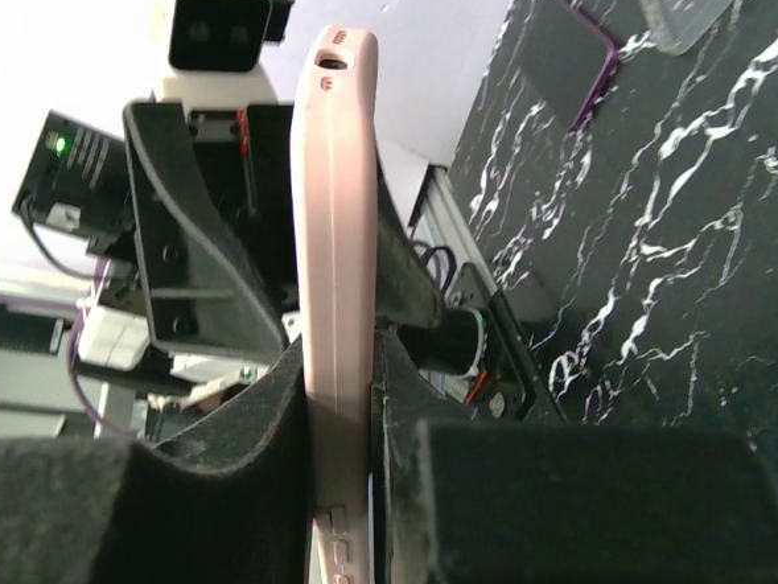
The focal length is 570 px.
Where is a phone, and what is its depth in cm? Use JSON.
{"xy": [568, 52], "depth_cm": 47.1}
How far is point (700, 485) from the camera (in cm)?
3.2
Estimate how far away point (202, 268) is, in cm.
22.4
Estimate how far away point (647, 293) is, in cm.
33.6
